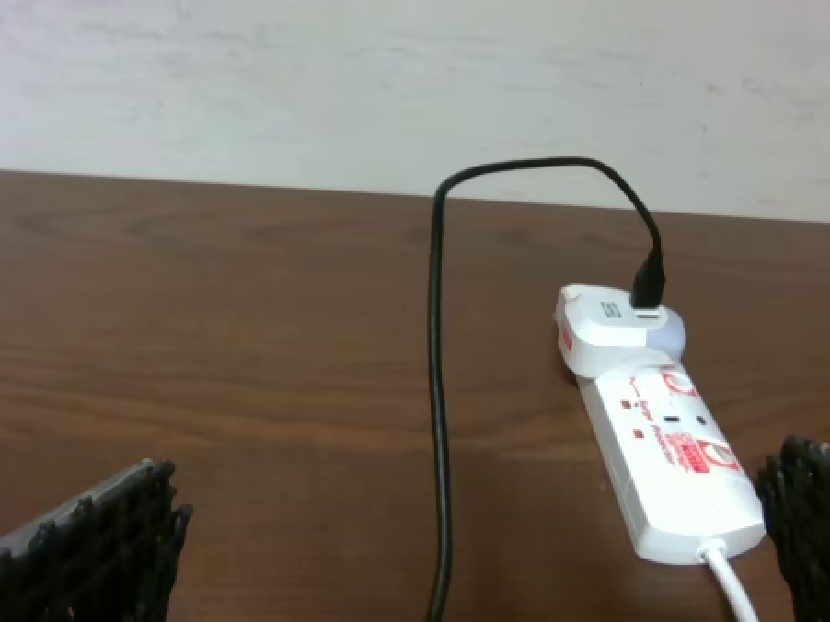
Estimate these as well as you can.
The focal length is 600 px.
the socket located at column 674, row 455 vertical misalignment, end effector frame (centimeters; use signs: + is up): -12.9
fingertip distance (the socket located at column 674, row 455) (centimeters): 23.7
